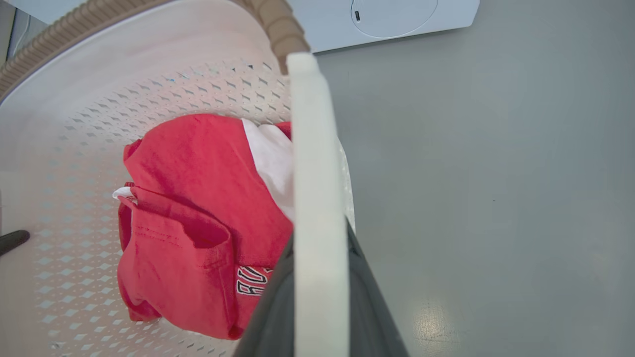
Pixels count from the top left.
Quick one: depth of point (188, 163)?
Around 0.203 meters.
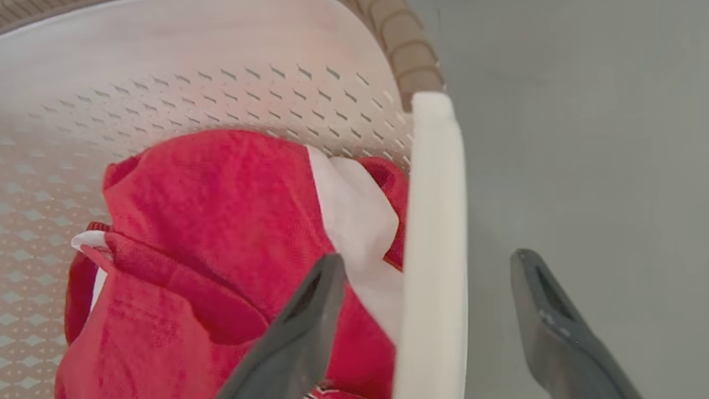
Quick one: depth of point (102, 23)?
Around 0.181 meters.
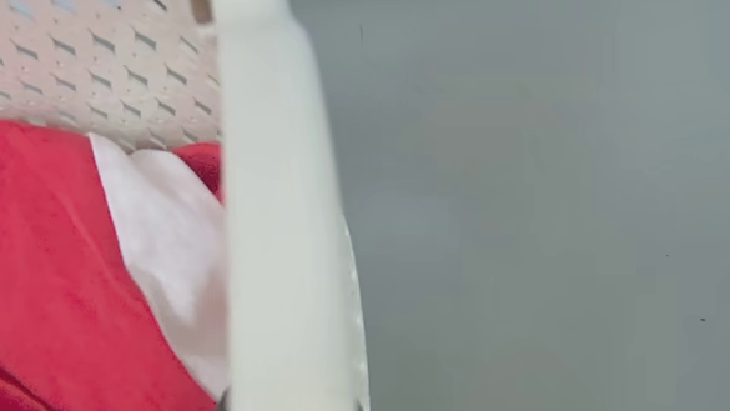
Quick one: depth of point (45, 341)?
Around 0.176 meters.
